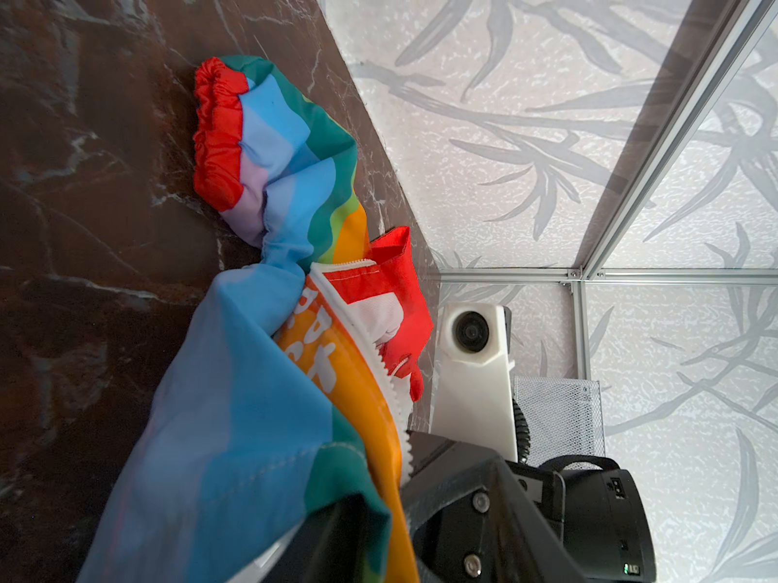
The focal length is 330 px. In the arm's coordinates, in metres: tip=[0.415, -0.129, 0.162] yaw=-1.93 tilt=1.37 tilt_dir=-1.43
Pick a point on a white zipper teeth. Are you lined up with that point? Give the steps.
White zipper teeth: pixel (409, 460)
Going straight down, the gripper lands at: (45, 434)
Error right in the image ≈ 0.033 m
Error up in the image ≈ -0.011 m
Image right, in the arm's axes = (cos(yaw), sin(yaw)) = (cos(-1.93), sin(-1.93)) = (-0.352, -0.936)
Image up, in the arm's axes = (-sin(yaw), cos(yaw)) = (0.936, -0.352)
Move = error right × image right + error up × image up = 0.033 × (-0.352, -0.936) + (-0.011) × (0.936, -0.352) = (-0.022, -0.027) m
Goal = tip + move = (0.415, -0.129) + (-0.022, -0.027) = (0.393, -0.156) m
Length of the move = √((-0.022)² + (-0.027)²) = 0.035 m
Lined up (within 0.02 m)? 0.035 ≥ 0.02, so no
